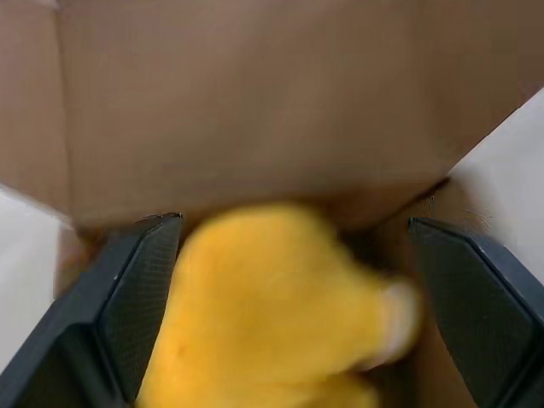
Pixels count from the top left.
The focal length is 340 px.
**Estimate the real-world distance between point column 249, row 238 and point column 444, row 137. (Unit: cm)**
8.0 cm

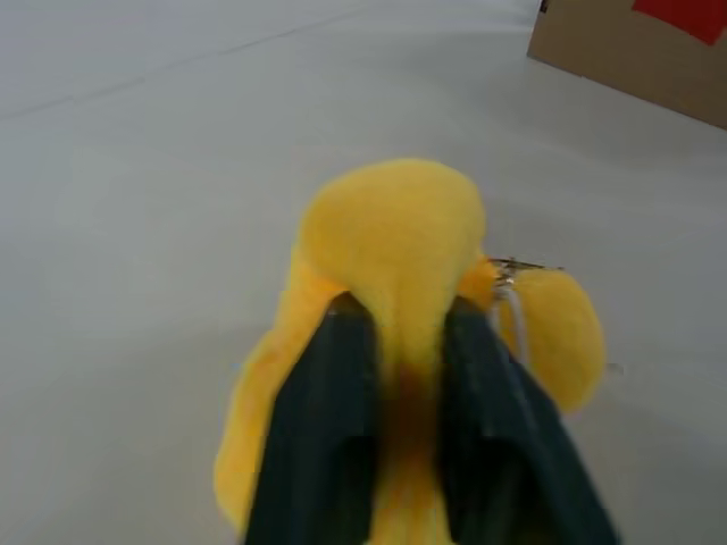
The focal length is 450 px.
**Estimate the real-world distance between point column 603, row 74 and point column 377, row 365. (Unit: cm)**
30.2 cm

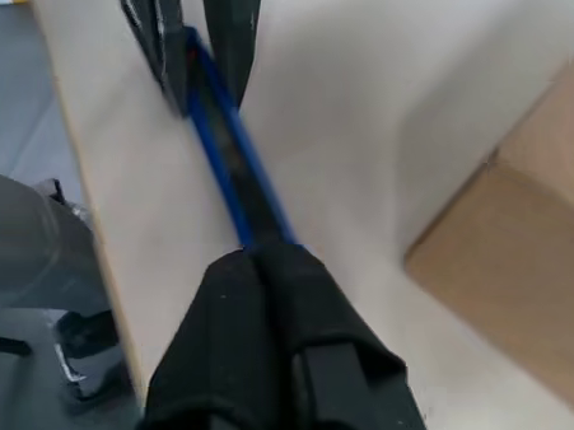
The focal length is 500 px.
**Estimate the real-world distance between point column 521, row 136 and point column 371, row 96. (Unit: cm)**
9.0 cm

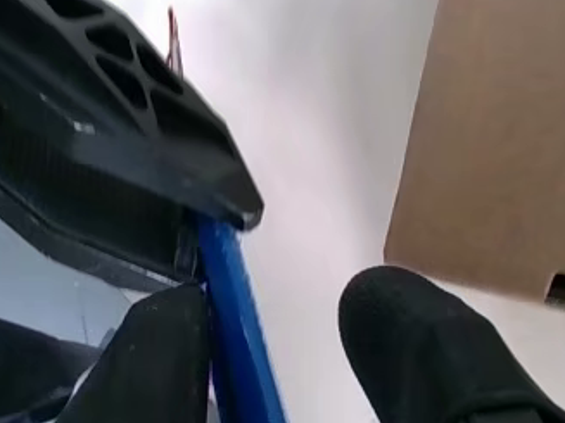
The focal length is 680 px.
**Estimate the real-world distance between point column 135, row 145 and point column 201, row 163. (Unit: cm)**
1.0 cm

